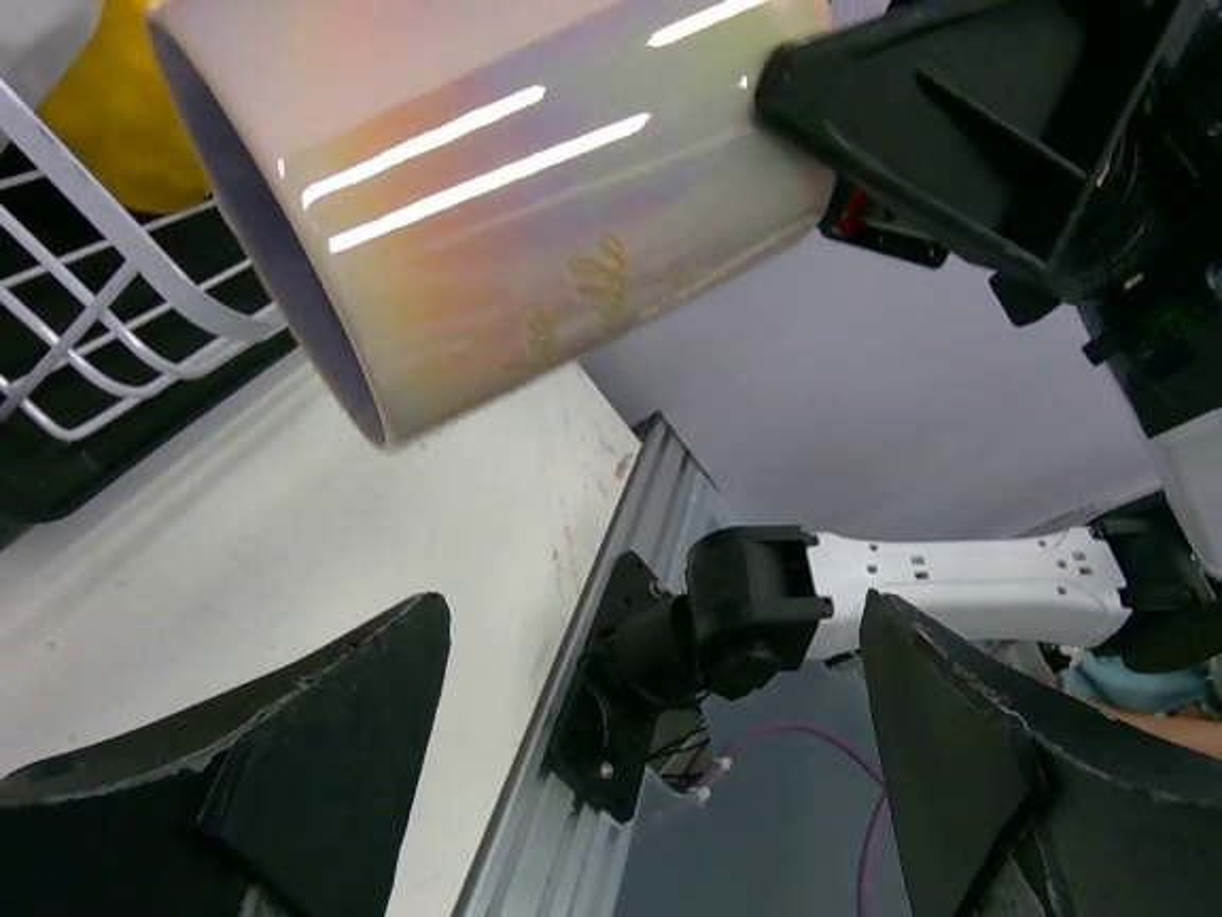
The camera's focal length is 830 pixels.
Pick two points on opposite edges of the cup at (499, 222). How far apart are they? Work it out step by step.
Real size ≈ 12.5 cm
Edges: (230, 222), (813, 222)
Size in the image = 813 − 230 = 583 px
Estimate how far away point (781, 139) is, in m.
0.165
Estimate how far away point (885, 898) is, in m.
0.707
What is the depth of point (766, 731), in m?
0.692
